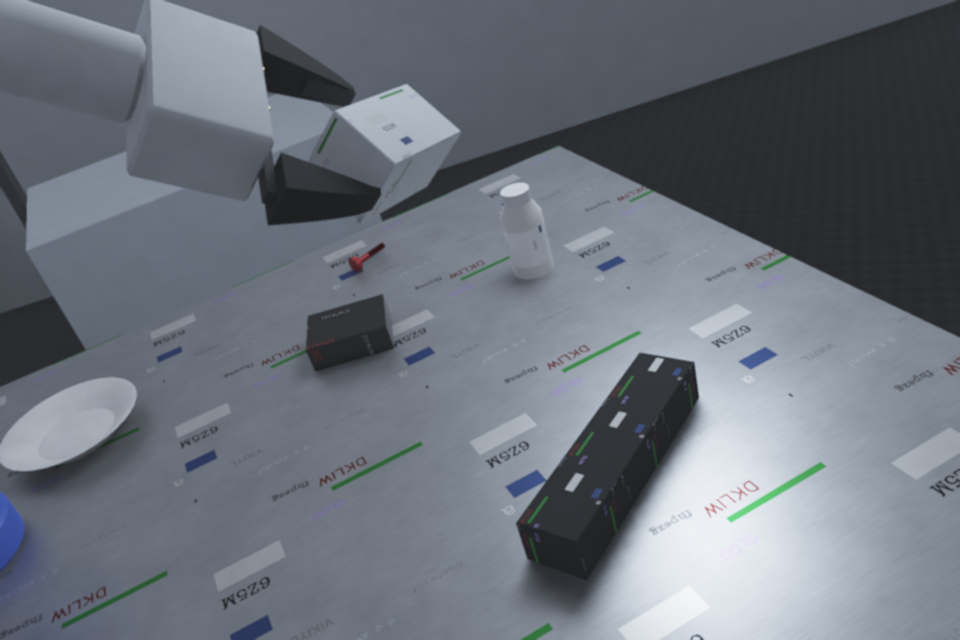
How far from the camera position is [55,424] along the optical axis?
903mm

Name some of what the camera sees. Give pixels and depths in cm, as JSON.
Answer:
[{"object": "bolt", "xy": [358, 262], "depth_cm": 102.4}]

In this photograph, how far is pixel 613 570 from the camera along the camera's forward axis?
57.8cm

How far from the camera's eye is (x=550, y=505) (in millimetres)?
588

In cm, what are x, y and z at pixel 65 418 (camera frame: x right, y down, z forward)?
(-44.0, 10.5, 90.9)

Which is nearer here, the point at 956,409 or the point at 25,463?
the point at 956,409

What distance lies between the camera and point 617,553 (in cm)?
58.9

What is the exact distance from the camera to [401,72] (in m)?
3.39

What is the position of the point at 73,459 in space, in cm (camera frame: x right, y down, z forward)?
(-39.9, 13.7, 84.1)

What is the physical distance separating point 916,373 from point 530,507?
1.059ft

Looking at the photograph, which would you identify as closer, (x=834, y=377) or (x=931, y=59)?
(x=834, y=377)

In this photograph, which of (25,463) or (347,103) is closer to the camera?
(347,103)

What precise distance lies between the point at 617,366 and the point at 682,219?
0.26 metres

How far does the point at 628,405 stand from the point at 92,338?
6.130 ft

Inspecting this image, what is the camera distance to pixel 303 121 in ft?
7.61

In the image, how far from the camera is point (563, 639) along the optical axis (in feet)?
1.78

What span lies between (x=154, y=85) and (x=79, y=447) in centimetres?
57.3

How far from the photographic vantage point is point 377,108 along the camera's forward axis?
1.588 ft
